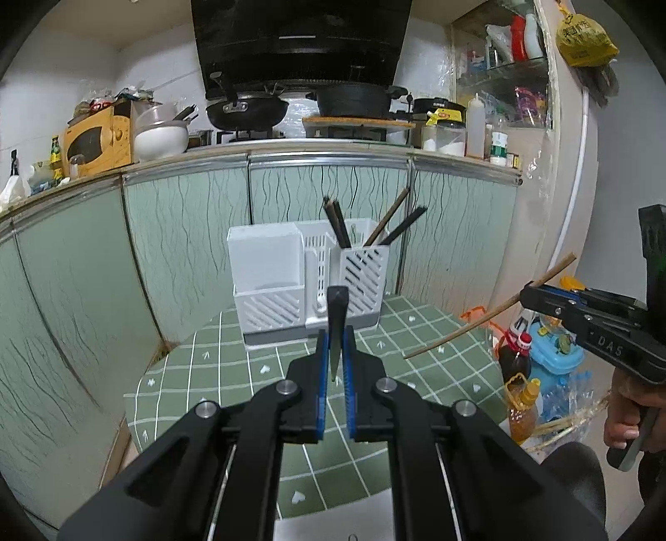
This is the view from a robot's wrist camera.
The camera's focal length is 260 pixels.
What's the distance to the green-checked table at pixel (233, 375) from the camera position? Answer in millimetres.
The depth is 346 millimetres.

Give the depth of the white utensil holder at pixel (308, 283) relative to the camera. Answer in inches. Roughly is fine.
Somewhere near 15 inches.

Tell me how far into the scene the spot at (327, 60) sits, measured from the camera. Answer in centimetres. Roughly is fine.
Around 84 centimetres.

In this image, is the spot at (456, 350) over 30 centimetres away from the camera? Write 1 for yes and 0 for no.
1

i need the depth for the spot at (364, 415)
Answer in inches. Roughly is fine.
Close to 3 inches.

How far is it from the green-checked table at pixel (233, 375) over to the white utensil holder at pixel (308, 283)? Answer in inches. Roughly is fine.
Estimated: 7 inches.

